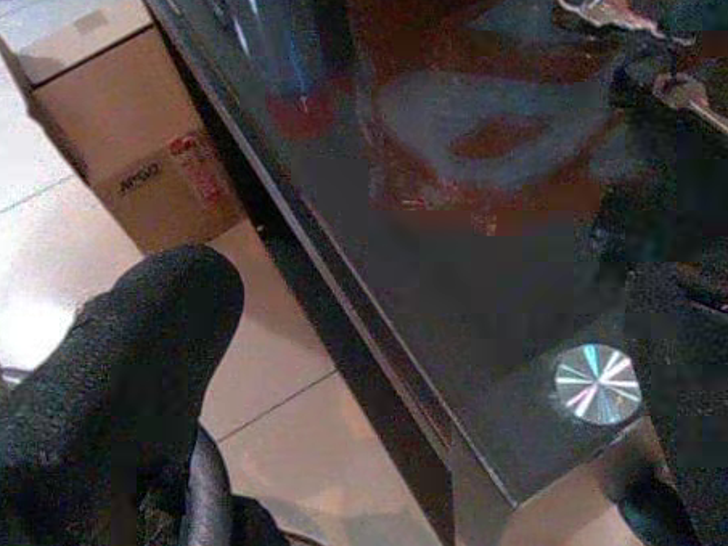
which one closer to camera, the surface at (x=542, y=493) or the surface at (x=200, y=349)?
=> surface at (x=200, y=349)
Estimate the distance between the camera and the surface at (x=412, y=76). Use centimetres.
=> 30.0
What's the camera's distance to the surface at (x=725, y=130) in centimetres?
=> 25.3
depth from camera for the surface at (x=200, y=360)
Use centimetres.
=> 9.0
Is it the surface at (x=420, y=538) or the surface at (x=442, y=215) that's closer to the camera?
=> surface at (x=442, y=215)
Between the surface at (x=420, y=538) and the surface at (x=412, y=76), how far is it in centimetres?
=> 60.2
